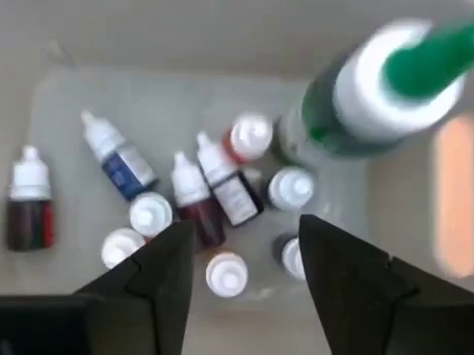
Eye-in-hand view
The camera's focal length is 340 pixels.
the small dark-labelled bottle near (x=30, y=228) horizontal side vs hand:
Left.
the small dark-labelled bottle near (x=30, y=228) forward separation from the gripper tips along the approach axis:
39 millimetres.
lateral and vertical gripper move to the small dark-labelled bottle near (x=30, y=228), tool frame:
97 millimetres left; 24 millimetres down.
